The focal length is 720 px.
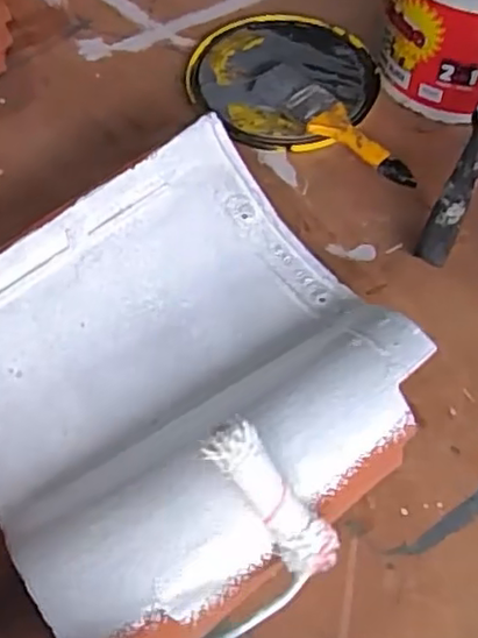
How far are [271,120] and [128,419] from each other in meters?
0.34

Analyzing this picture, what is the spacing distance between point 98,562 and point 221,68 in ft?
1.71

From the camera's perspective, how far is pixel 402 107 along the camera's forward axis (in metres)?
0.74

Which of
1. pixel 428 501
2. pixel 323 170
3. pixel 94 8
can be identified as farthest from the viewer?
pixel 94 8

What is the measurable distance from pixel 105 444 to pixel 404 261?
0.993ft

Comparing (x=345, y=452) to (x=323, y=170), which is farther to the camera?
(x=323, y=170)

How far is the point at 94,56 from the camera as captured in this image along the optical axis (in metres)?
0.78

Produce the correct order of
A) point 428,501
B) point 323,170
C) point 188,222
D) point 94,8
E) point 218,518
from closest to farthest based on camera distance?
point 218,518, point 428,501, point 188,222, point 323,170, point 94,8

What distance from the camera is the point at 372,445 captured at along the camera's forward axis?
1.655ft

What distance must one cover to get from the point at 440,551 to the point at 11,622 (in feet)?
0.99

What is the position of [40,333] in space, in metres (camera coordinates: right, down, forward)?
(-0.157, 0.012, 0.564)

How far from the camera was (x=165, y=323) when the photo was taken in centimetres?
58.0

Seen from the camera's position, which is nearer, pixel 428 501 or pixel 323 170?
pixel 428 501

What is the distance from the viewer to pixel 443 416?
1.856 ft

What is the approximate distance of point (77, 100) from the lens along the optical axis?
0.74 meters

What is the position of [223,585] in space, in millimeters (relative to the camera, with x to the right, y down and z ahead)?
(-10, 173, 469)

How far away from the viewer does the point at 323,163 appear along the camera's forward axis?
701 millimetres

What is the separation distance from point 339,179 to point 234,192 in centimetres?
12.2

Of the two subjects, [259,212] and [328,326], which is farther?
[259,212]

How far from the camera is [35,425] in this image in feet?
1.79

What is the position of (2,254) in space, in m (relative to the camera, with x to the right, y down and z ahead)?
(-0.182, -0.050, 0.550)

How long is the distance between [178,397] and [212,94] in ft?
1.14

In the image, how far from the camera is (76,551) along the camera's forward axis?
45.6 cm
